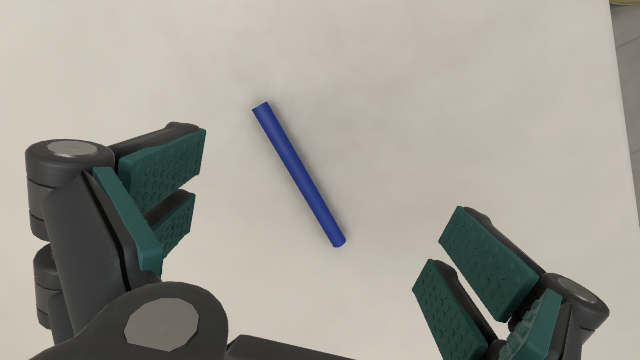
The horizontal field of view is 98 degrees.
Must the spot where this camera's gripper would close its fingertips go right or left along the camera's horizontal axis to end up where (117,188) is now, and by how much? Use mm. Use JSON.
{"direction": "left", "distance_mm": 43}

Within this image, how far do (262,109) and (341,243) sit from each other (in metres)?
0.153

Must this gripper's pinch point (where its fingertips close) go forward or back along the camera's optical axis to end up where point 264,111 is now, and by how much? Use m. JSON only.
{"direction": "forward", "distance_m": 0.113}

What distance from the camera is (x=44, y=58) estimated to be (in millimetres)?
240

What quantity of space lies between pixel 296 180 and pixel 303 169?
1.2 cm

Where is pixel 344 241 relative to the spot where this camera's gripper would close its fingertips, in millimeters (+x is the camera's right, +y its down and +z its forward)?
(25, 47, 163)

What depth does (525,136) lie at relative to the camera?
26.4 cm

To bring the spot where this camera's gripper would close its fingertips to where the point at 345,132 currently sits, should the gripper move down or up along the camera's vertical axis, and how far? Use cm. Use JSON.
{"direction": "up", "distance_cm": 6.2}

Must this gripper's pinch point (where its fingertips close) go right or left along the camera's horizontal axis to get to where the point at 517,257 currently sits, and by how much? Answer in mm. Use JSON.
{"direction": "right", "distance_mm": 64}

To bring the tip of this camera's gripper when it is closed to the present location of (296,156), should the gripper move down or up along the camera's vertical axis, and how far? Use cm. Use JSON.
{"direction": "up", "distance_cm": 3.9}

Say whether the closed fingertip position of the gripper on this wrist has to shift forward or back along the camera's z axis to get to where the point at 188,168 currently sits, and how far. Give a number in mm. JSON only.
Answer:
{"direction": "back", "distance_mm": 22}

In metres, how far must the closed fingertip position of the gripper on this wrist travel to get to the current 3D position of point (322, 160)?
0.149

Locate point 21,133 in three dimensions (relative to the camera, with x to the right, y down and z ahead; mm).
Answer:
(-283, -44, 264)

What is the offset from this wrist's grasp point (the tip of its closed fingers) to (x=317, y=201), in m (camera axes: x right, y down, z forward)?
(-0.003, 0.004, 0.144)

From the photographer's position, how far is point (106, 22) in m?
0.231

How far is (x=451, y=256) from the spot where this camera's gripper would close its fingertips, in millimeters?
59

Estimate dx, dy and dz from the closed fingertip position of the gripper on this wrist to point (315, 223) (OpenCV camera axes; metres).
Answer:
(-0.005, 0.029, 0.170)

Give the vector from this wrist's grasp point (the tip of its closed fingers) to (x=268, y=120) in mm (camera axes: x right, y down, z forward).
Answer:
(-45, -69, 115)

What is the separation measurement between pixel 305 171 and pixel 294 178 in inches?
0.49

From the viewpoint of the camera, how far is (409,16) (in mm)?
229
